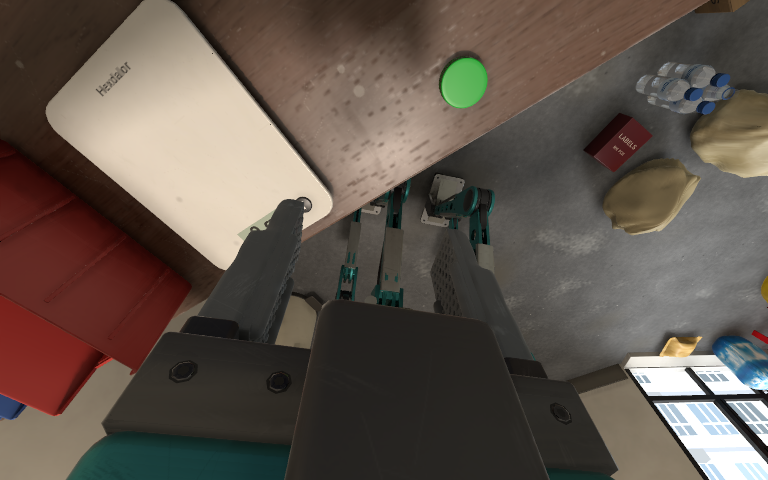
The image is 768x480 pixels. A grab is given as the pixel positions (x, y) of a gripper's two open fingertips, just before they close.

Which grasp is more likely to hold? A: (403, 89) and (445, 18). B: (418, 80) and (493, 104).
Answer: B

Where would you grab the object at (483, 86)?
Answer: [[440, 113], [483, 46]]

